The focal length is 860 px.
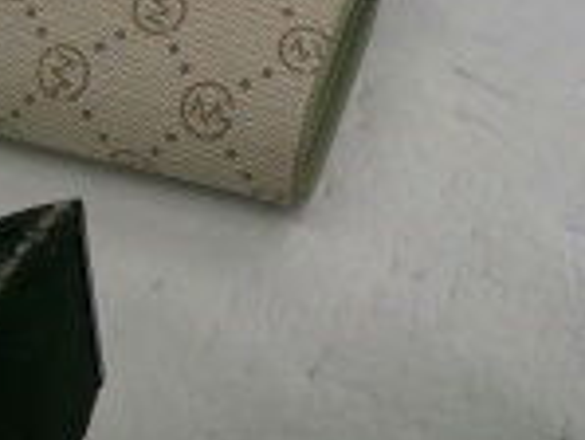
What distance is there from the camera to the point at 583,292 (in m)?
0.13

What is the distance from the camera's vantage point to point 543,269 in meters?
0.14

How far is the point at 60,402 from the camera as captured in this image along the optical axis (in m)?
0.09

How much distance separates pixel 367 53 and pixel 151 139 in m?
0.05

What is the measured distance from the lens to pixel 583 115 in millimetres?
156

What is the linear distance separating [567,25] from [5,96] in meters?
0.11

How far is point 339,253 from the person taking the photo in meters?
0.14

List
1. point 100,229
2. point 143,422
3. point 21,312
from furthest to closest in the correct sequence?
1. point 100,229
2. point 143,422
3. point 21,312

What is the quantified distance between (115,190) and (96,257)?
0.01m

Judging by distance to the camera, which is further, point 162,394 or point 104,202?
point 104,202

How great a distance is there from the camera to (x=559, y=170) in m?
0.15

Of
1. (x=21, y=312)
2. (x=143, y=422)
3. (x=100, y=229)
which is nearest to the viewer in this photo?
(x=21, y=312)

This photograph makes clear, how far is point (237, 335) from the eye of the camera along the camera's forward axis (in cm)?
12.9

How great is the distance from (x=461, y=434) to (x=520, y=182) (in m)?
0.05

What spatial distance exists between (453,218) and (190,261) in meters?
0.04

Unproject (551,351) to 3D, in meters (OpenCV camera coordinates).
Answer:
(0.039, 0.020, 0.126)

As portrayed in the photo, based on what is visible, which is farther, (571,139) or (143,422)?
(571,139)

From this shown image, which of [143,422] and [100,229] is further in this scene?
[100,229]

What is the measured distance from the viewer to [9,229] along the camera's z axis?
3.48 inches

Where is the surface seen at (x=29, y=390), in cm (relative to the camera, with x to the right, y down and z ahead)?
(-2.5, 1.6, 8.2)

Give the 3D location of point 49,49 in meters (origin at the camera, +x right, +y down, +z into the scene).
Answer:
(-0.037, -0.026, 0.136)

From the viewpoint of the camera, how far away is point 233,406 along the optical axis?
12.2cm
